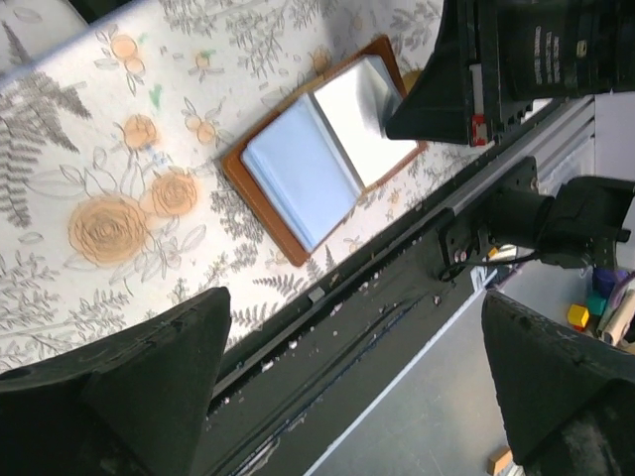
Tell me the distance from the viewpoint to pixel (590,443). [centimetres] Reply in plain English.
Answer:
It's about 7.2 centimeters away.
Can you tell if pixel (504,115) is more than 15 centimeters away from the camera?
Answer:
yes
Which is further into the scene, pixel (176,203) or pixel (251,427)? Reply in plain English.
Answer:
Pixel (251,427).
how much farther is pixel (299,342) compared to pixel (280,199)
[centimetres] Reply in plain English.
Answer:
Just about 4.7 centimeters.
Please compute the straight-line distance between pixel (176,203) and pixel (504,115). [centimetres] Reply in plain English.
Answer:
It's about 20.7 centimeters.
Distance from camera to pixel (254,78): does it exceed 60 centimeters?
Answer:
no
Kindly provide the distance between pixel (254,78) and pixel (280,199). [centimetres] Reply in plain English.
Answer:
I'd say 8.1 centimeters.
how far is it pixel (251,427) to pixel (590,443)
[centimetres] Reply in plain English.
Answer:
Best guess: 30.2 centimeters.
